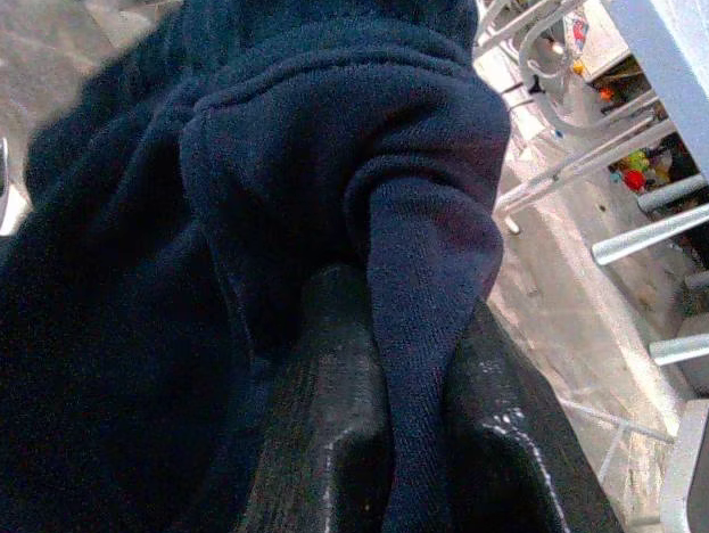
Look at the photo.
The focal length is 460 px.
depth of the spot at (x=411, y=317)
I'd estimate 63 mm.

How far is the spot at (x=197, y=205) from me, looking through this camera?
81 mm.

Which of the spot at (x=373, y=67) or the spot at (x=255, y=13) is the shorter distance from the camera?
The spot at (x=373, y=67) is nearer.

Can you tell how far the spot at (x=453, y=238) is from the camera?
73 mm or so.

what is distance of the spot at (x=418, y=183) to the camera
Estimated at 71 mm.

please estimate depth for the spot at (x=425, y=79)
Around 71 mm.

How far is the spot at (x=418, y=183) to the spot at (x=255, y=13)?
~56 mm

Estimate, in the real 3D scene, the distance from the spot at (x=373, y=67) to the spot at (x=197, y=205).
Somewhere around 38 mm.

